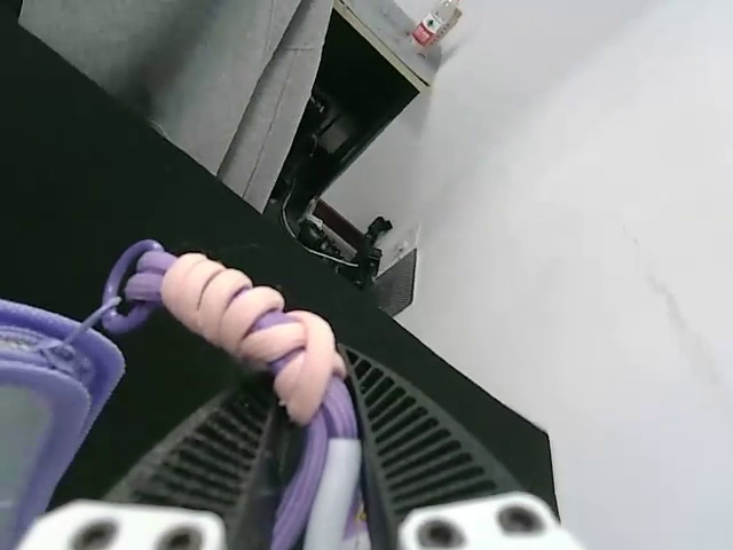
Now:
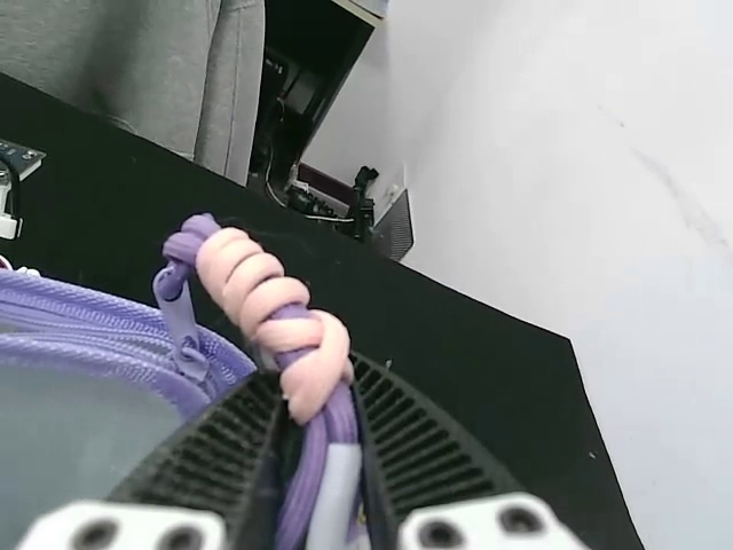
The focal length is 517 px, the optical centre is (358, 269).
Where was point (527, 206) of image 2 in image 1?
[529, 294]
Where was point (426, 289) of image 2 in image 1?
[413, 353]
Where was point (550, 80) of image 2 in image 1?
[575, 179]
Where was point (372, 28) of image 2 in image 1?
[417, 92]
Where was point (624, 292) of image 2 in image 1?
[608, 402]
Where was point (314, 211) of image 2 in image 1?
[322, 248]
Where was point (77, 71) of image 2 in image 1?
[129, 68]
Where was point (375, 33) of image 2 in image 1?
[418, 98]
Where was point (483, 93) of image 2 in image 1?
[509, 176]
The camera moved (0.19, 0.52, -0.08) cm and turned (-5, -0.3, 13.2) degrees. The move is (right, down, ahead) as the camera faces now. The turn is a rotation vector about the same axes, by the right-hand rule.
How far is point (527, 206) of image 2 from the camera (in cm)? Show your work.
In image 1: (529, 294)
Lens distortion: small
With the camera's turn undone = (529, 294) rotated by (5, 0.3, -13.2) degrees = (528, 209)
Parallax in y = 209 - 206 = 3 px, too small to triangulate
Estimated depth: about 104.1 cm
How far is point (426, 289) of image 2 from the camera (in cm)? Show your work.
In image 1: (413, 353)
Lens distortion: small
With the camera's turn undone = (413, 353) rotated by (5, 0.3, -13.2) degrees = (428, 293)
Parallax in y = 293 - 289 = 4 px, too small to triangulate
Estimated depth: about 62.4 cm
